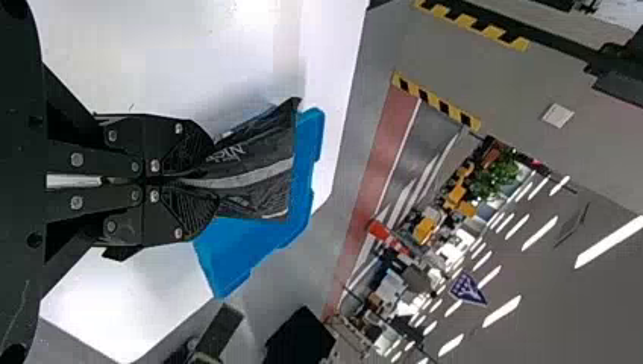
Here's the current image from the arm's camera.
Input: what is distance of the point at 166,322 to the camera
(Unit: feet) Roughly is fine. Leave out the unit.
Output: 2
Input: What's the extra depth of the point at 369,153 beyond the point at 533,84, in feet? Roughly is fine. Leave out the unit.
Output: 4
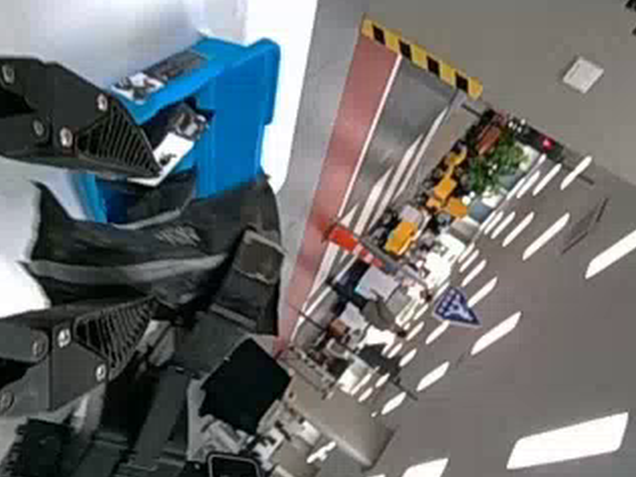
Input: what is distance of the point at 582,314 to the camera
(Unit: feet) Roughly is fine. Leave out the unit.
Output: 14
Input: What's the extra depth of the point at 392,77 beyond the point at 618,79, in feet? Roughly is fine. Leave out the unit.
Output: 5
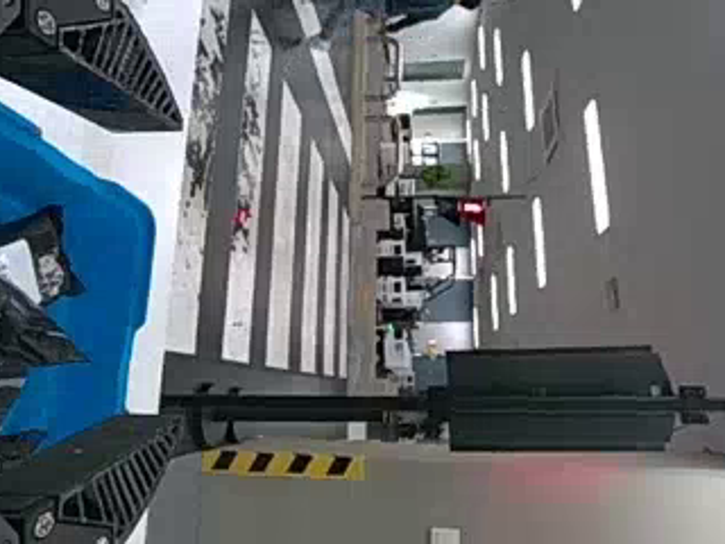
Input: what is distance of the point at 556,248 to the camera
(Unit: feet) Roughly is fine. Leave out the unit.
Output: 19
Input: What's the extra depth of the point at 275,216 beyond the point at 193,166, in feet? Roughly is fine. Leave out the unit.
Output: 4
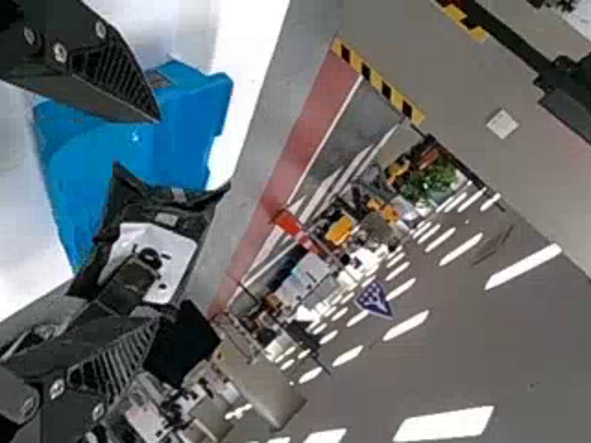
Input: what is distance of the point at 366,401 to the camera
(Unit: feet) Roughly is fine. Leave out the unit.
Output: 16
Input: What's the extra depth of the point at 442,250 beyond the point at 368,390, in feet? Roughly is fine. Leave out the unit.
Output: 7
